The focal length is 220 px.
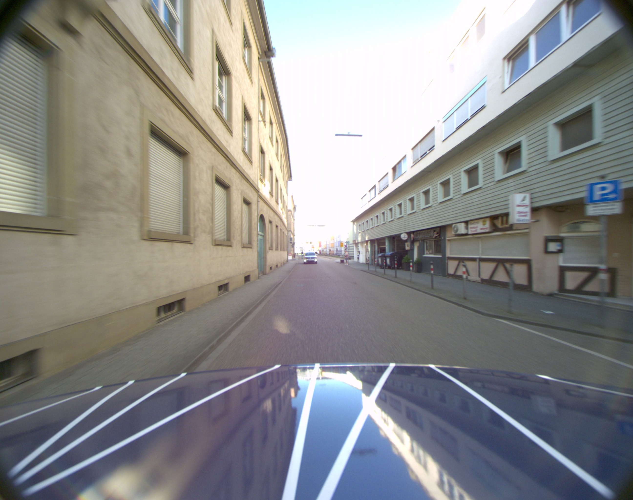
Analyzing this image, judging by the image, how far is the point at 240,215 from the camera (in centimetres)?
942

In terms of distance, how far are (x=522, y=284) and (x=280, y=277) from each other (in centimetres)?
1177

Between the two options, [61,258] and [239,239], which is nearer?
[61,258]

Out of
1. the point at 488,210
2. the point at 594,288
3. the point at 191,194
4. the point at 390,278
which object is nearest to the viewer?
the point at 191,194

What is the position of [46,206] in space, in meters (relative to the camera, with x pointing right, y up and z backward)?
(-3.19, 0.54, -2.61)

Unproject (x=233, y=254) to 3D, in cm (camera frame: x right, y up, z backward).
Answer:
(-327, -8, -863)

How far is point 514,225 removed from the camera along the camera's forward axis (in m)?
7.39

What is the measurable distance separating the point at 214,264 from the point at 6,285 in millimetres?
4749

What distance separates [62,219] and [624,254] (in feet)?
40.5

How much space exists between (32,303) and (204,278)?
3.82 metres

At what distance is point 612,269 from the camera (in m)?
6.43

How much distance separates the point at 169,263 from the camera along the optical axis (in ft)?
15.8

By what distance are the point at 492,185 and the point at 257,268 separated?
11433mm

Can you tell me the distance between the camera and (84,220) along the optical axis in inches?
120

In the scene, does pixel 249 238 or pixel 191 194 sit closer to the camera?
pixel 191 194

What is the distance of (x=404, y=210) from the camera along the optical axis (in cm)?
1684

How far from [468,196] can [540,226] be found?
3.46m

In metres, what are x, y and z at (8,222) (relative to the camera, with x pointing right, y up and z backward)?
(-3.37, 0.33, -2.42)

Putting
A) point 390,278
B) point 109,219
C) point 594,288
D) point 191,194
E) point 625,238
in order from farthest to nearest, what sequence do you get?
point 390,278
point 594,288
point 625,238
point 191,194
point 109,219

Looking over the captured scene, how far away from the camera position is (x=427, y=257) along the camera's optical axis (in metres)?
14.3

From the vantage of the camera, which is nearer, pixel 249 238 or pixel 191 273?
pixel 191 273

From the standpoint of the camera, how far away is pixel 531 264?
7647 millimetres

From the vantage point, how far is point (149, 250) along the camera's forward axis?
421 centimetres
